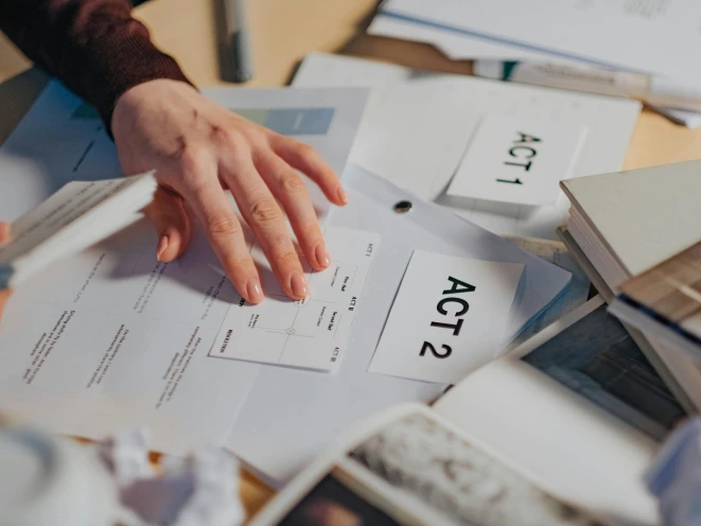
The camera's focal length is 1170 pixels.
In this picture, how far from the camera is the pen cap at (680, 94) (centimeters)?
Somewhere near 73.5 centimeters.
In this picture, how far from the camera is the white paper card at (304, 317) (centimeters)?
Somewhere near 61.7 centimeters.
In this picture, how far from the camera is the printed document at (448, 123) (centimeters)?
Somewhere near 74.5 centimeters.
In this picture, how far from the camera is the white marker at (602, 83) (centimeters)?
Somewhere near 75.4 centimeters.
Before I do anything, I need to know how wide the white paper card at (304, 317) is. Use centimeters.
I'd estimate 7.2 centimeters.
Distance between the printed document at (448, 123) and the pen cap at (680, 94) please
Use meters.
Straight line: 0.147 meters.
